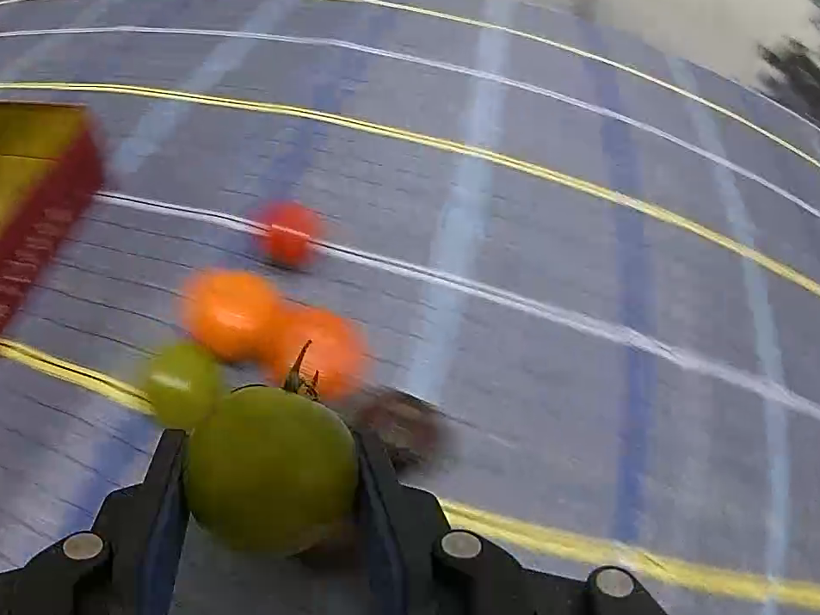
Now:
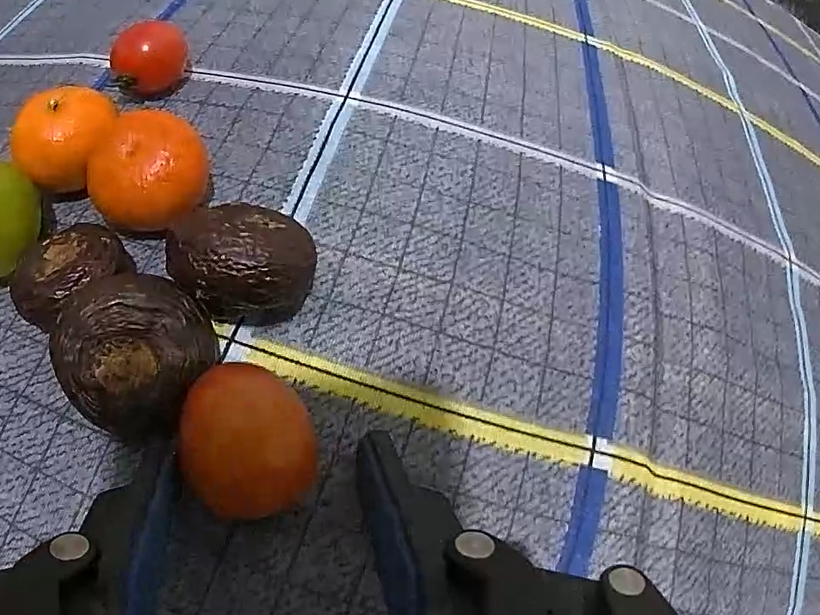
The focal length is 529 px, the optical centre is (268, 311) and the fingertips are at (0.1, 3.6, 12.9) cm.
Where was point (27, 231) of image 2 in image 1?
[212, 398]
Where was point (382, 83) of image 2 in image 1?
[477, 266]
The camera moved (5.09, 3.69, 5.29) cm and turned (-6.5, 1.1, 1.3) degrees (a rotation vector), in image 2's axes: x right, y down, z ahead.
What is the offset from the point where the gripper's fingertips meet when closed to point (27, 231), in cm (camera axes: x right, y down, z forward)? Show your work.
Match in image 1: (212, 398)
Lens distortion: too large to triangulate
Depth ≈ 14.7 cm
Right of the camera ≈ -7.3 cm
Down from the camera ≈ -2.4 cm
From the fingertips = (right, down, depth) - fingertips = (-7.3, -2.4, 14.7) - (0.1, 3.6, 12.9) = (-7.4, -6.0, 1.8) cm
If I closed now, would that point be between the fingertips? no
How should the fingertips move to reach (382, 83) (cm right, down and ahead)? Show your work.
Match in image 1: (477, 266)
Lens distortion: too large to triangulate
Depth ≈ 19.3 cm
Right of the camera ≈ 4.5 cm
Down from the camera ≈ -9.0 cm
From the fingertips = (right, down, depth) - fingertips = (4.5, -9.0, 19.3) - (0.1, 3.6, 12.9) = (4.4, -12.6, 6.4) cm
If I closed now, would that point be between the fingertips? no
